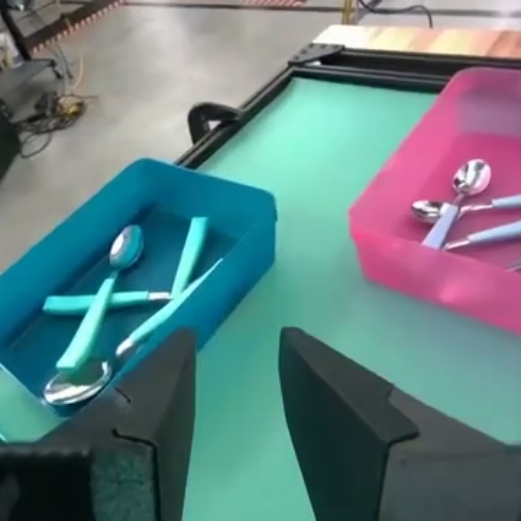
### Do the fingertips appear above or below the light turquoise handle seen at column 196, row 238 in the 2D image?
below

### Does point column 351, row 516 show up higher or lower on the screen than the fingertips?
lower

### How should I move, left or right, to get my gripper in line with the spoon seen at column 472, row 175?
right

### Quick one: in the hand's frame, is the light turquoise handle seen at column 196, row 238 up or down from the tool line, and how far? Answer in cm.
down by 8.2

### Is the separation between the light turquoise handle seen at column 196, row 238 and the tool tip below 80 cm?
yes

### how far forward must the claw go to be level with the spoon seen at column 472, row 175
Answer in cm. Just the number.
33.6

